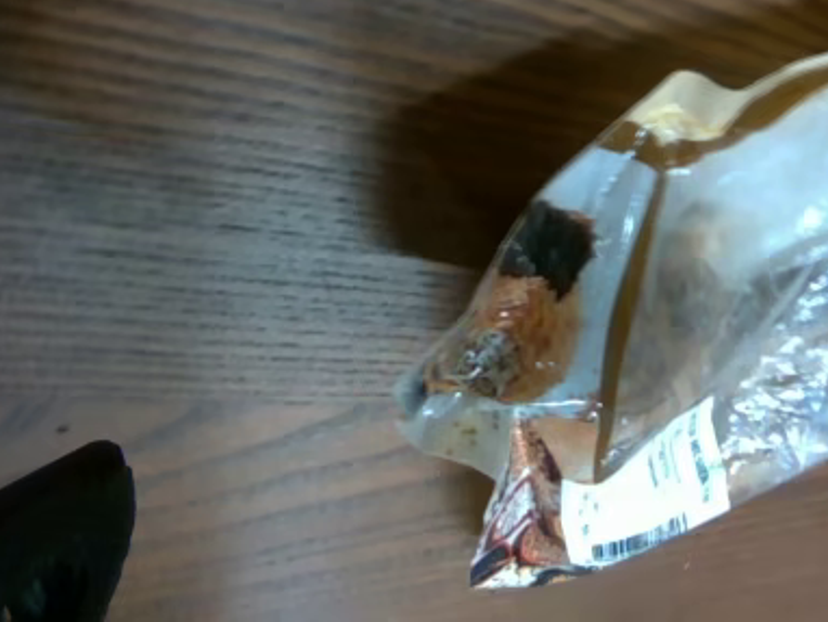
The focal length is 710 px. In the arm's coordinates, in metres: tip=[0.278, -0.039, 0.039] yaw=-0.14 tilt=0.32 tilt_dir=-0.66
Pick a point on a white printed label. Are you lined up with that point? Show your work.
White printed label: pixel (662, 495)
Where the gripper would land: (417, 265)
Gap right in the image ≈ 0.041 m
Gap up in the image ≈ -0.043 m
Image right, in the arm's axes = (cos(yaw), sin(yaw)) = (cos(-0.14), sin(-0.14)) = (0.990, -0.140)
Image up, in the arm's axes = (-sin(yaw), cos(yaw)) = (0.140, 0.990)
Move = gap right × image right + gap up × image up = 0.041 × (0.990, -0.140) + (-0.043) × (0.140, 0.990) = (0.035, -0.048) m
New position = tip + move = (0.278, -0.039) + (0.035, -0.048) = (0.313, -0.087) m
Distance to move = √(0.035² + (-0.048)²) = 0.059 m
Lined up (within 0.02 m)? 0.059 ≥ 0.02, so no
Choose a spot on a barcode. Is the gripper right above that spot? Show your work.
Barcode: pixel (618, 549)
Where the gripper would land: (417, 265)
Gap right in the image ≈ 0.032 m
Gap up in the image ≈ -0.053 m
Image right, in the arm's axes = (cos(yaw), sin(yaw)) = (cos(-0.14), sin(-0.14)) = (0.990, -0.140)
Image up, in the arm's axes = (-sin(yaw), cos(yaw)) = (0.140, 0.990)
Move = gap right × image right + gap up × image up = 0.032 × (0.990, -0.140) + (-0.053) × (0.140, 0.990) = (0.024, -0.057) m
New position = tip + move = (0.278, -0.039) + (0.024, -0.057) = (0.302, -0.096) m
Distance to move = √(0.024² + (-0.057)²) = 0.062 m
Lined up (within 0.02 m)? 0.062 ≥ 0.02, so no
